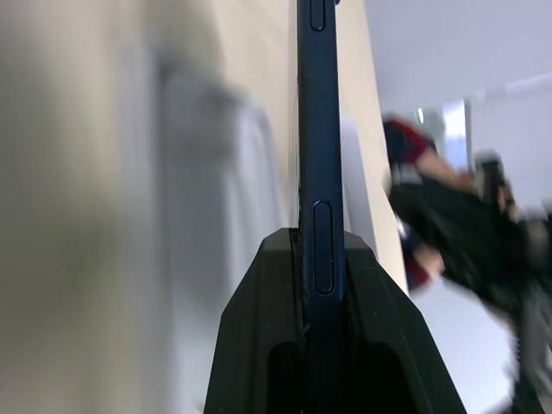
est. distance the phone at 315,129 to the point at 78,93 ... 10.4 centimeters
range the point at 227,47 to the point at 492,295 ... 21.6 centimeters
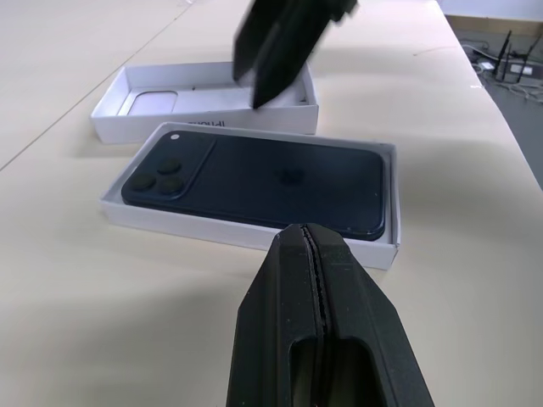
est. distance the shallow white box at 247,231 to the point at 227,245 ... 2.1 centimeters
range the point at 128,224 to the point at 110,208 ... 1.4 centimeters
